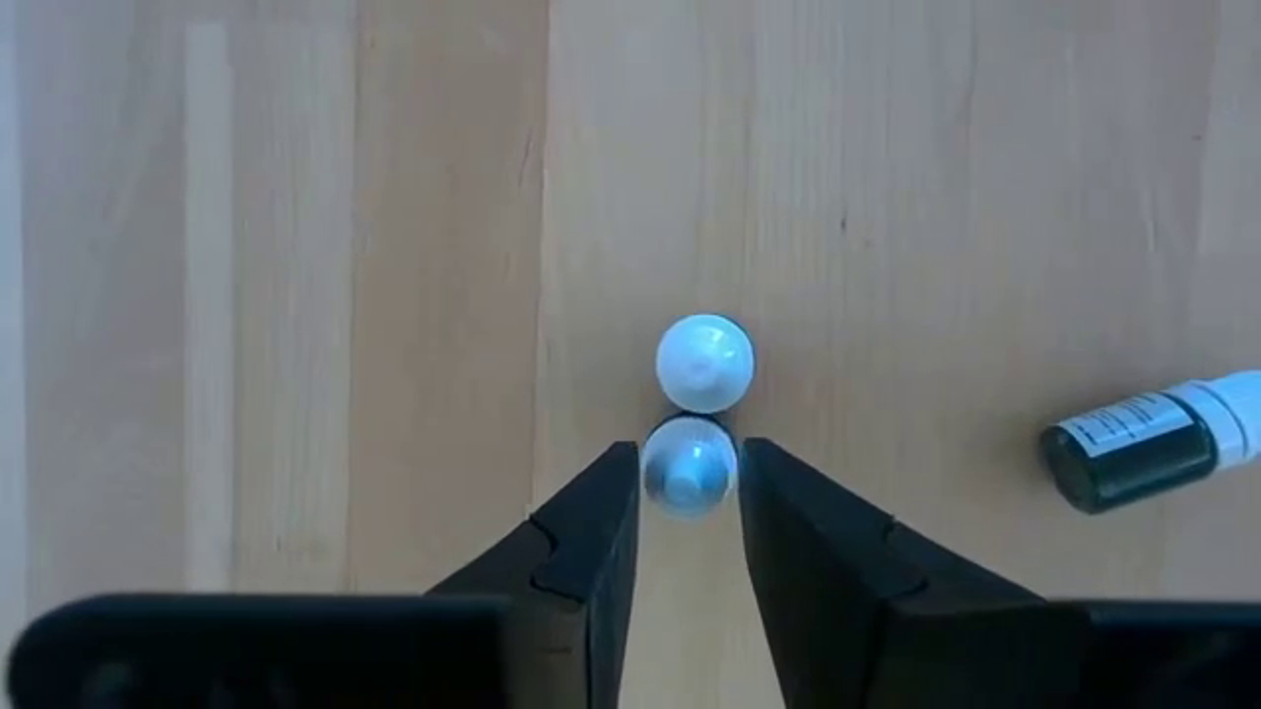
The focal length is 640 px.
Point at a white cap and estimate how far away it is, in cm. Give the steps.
Pixel: (706, 365)
Edge pixels: (705, 314), (705, 412)
Size in the image = 412 − 314 = 98 px
Actual size ≈ 1.8 cm
Depth = focal length × actual size ÷ size in the image = 640 × 1.8 ÷ 98 = 11.8 cm
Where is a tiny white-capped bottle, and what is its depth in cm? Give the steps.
Pixel: (1149, 444)
Edge pixels: (1145, 395), (1176, 486)
Size in the image = √((1176 − 1145)² + (486 − 395)²) = 96 px
Actual size ≈ 1.8 cm
Depth = focal length × actual size ÷ size in the image = 640 × 1.8 ÷ 96 = 12.0 cm
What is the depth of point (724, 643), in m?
0.144
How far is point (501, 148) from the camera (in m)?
0.145
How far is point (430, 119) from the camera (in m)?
0.148
